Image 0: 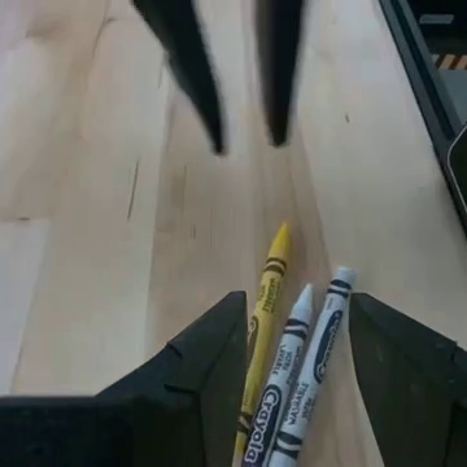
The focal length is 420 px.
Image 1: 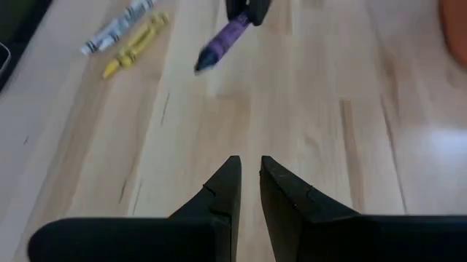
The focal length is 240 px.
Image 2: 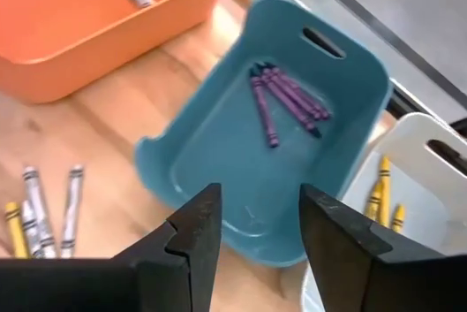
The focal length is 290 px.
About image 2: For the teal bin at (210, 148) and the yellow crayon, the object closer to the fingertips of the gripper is the teal bin.
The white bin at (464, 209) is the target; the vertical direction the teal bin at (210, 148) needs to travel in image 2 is down.
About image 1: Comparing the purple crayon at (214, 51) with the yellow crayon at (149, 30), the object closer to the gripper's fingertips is the purple crayon.
